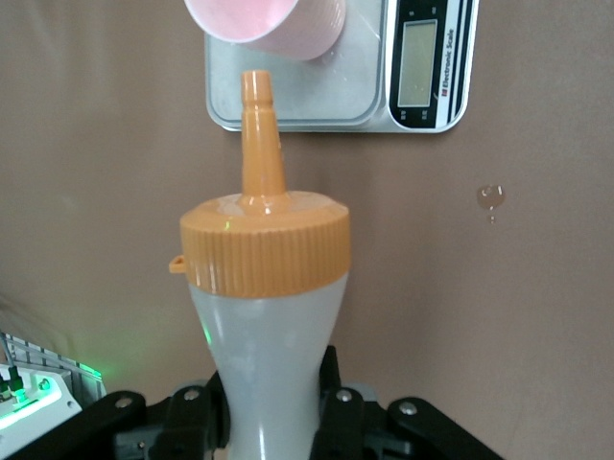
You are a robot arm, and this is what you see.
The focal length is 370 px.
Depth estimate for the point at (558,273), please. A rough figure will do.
About 26 centimeters
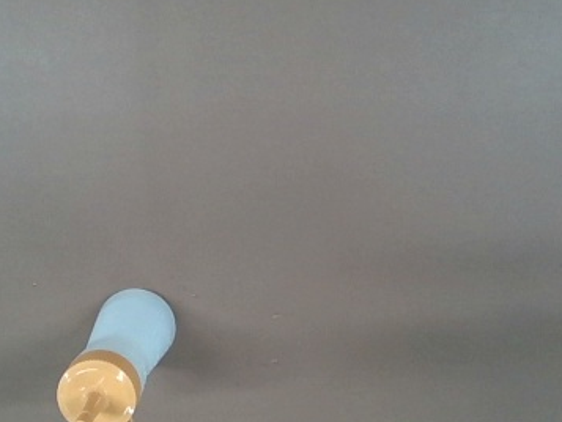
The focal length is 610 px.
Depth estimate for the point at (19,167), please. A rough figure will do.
About 52 centimeters
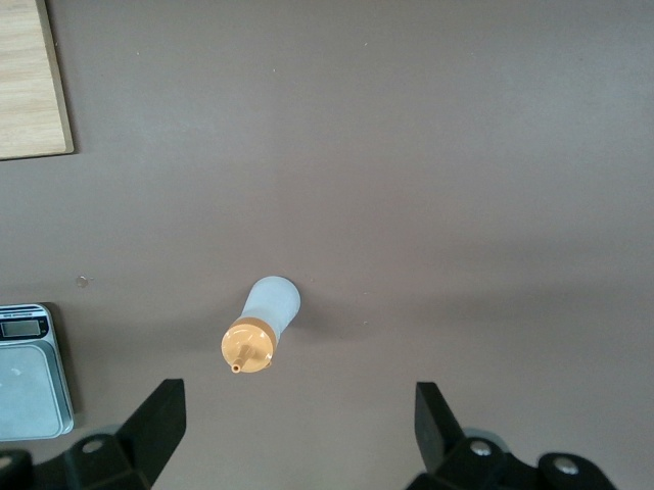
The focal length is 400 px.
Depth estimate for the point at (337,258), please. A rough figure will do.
About 54 centimeters
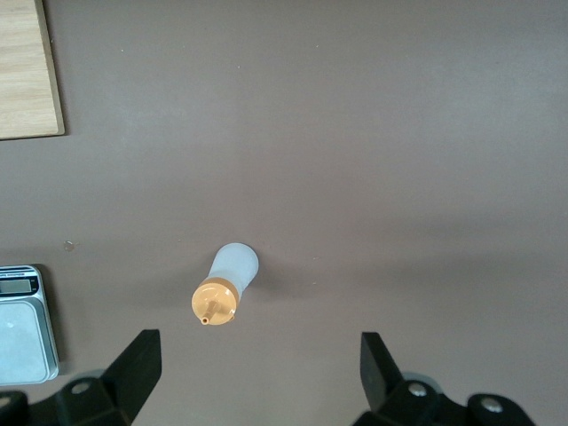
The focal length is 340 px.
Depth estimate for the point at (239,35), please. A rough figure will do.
About 50 centimeters
